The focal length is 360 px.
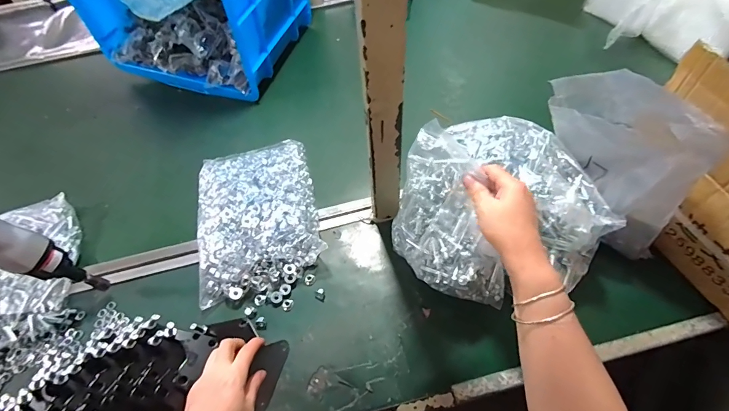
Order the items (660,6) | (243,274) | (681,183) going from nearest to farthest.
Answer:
(681,183) < (243,274) < (660,6)

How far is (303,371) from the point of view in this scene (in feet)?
1.580

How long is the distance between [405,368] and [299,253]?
222 mm

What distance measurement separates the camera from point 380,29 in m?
0.305

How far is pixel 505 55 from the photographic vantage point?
0.865 m

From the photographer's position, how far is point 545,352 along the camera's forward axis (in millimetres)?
347

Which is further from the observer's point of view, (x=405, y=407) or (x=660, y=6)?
(x=660, y=6)

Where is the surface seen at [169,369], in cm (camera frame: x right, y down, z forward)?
(-25.3, 21.3, 46.4)

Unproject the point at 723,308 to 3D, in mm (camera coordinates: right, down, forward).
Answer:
(470, 135, 468)

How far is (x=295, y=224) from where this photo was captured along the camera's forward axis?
0.542 metres

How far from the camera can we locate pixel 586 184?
50.6 cm

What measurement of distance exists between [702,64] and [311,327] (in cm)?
56.1

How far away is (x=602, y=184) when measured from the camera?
0.489 meters

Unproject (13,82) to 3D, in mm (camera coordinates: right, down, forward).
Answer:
(-875, -305, 891)

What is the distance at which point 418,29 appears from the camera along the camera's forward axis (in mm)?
876

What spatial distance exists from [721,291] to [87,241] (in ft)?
3.104

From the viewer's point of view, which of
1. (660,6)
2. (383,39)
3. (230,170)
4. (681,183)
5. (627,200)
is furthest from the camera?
(660,6)

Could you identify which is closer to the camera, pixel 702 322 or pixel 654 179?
pixel 654 179

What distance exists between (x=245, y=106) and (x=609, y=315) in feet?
2.408

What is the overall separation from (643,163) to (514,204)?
18.7 cm

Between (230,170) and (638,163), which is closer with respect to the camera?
(638,163)

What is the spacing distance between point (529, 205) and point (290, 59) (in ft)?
2.176

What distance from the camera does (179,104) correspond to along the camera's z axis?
78.7cm
